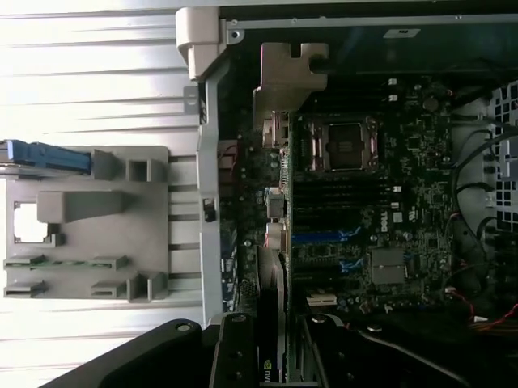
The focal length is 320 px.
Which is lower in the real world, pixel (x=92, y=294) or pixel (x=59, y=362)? pixel (x=59, y=362)
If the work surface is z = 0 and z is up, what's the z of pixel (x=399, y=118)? about 0.0 centimetres
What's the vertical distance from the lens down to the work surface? about 42.2 centimetres
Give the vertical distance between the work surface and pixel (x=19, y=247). about 2.1 centimetres
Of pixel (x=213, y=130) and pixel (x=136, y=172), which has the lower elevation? pixel (x=136, y=172)
